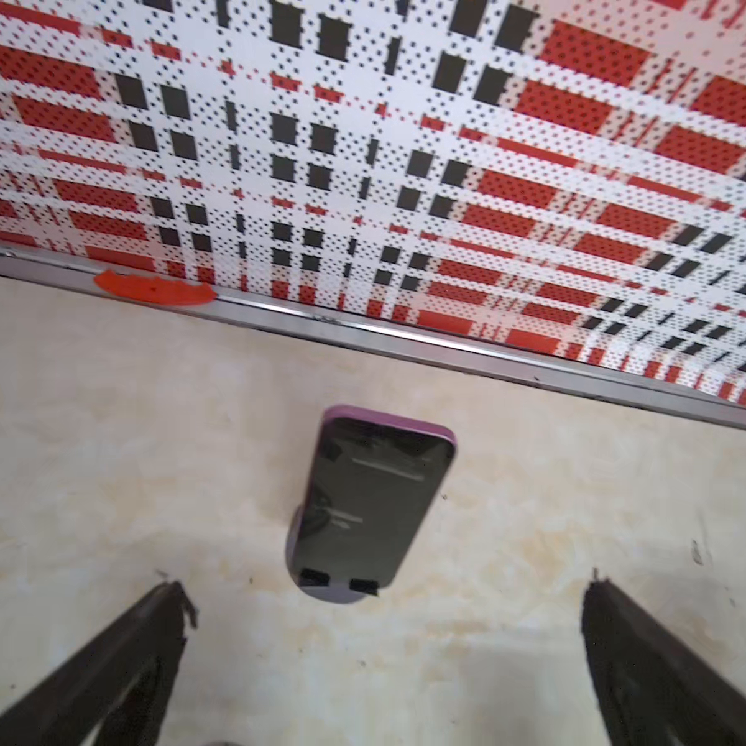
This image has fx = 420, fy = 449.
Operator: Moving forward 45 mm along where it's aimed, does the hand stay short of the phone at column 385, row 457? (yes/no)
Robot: yes
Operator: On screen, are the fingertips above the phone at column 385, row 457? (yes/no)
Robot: no
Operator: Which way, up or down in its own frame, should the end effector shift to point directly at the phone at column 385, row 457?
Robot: down
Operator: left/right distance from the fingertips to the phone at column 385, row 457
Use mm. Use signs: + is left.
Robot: -3
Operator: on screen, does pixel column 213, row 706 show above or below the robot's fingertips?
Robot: below
